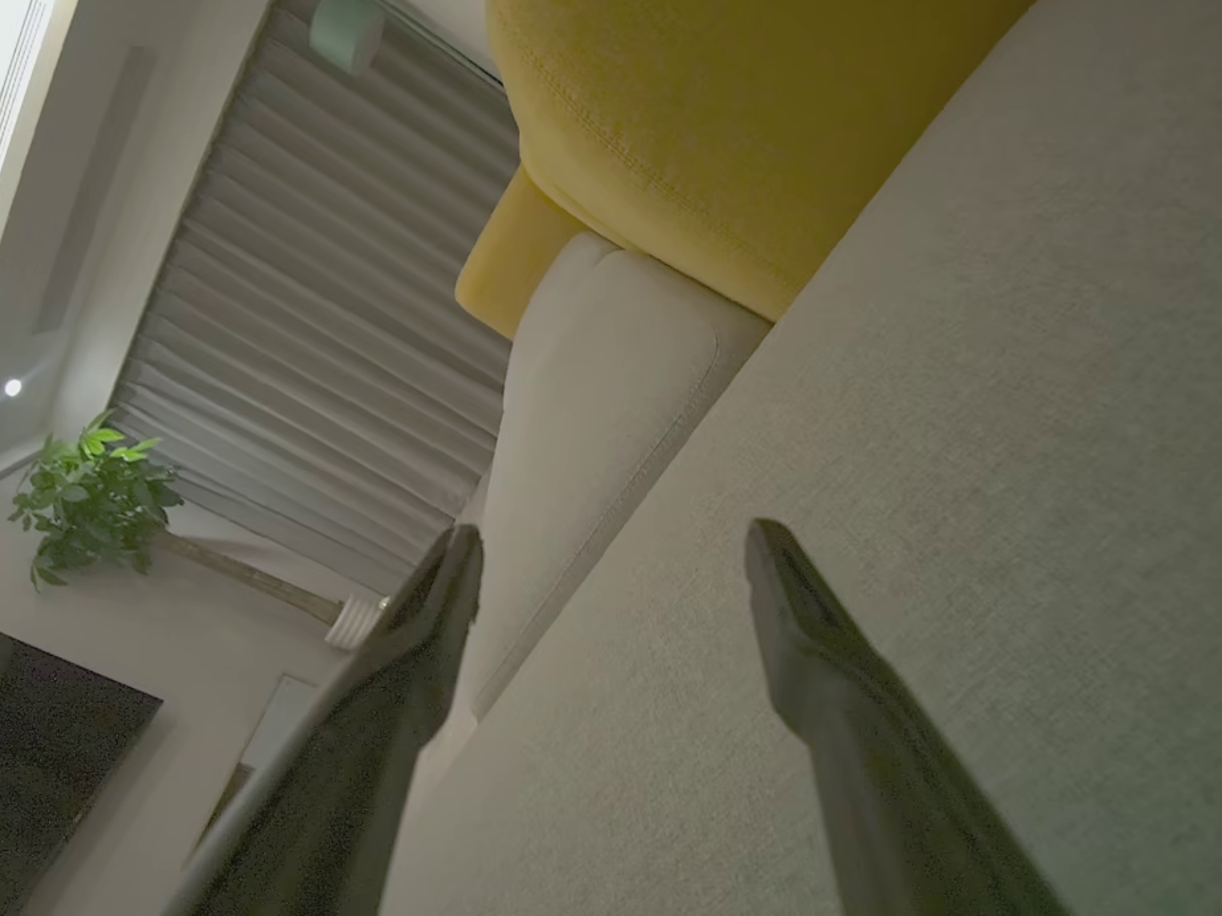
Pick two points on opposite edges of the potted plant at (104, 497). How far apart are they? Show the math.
Actual size: about 77.0 cm
Opposite edges: (23, 528), (178, 471)
Apparent size = sqrt((178 - 23)^2 + (528 - 471)^2) = 165 px
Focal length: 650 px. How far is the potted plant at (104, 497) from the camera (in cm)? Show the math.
Distance = focal length * actual size / apparent size = 650 * 77.0 / 165 = 303.3 cm
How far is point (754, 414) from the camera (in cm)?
37.9
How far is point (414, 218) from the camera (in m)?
3.550
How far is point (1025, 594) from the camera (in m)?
0.181
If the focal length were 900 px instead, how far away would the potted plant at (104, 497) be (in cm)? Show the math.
Distance = focal length * actual size / apparent size = 900 * 77.0 / 165 = 420.0 cm
